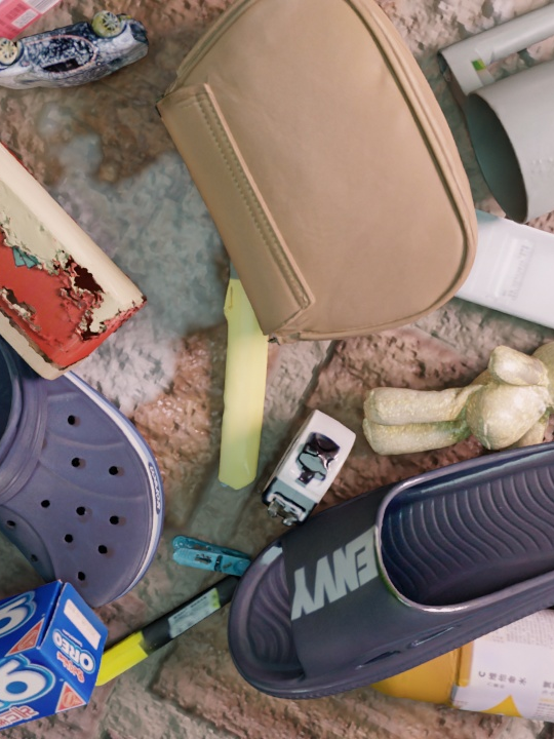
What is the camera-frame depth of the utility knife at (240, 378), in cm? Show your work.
Edges: (235, 271), (227, 486)
Physical size across the view ~ 13.9 cm
Apparent size = sqrt((235 - 227)**2 + (486 - 271)**2) = 215 px
Focal length ~ 940 px
Distance from the camera = focal length * physical size / apparent size = 940 * 13.9 / 215 = 60.8 cm
